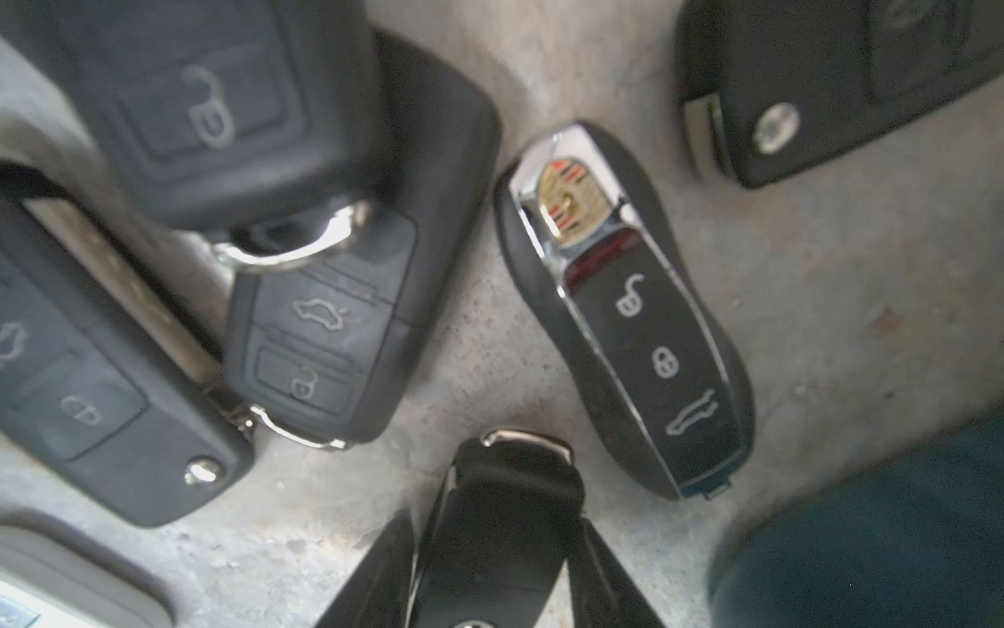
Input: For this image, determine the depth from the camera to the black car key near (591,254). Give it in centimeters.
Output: approximately 6.2 cm
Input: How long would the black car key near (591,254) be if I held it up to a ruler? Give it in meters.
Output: approximately 0.080 m
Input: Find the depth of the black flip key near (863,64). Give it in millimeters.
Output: approximately 56 mm
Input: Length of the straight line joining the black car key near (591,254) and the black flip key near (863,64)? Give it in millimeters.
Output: approximately 50 mm
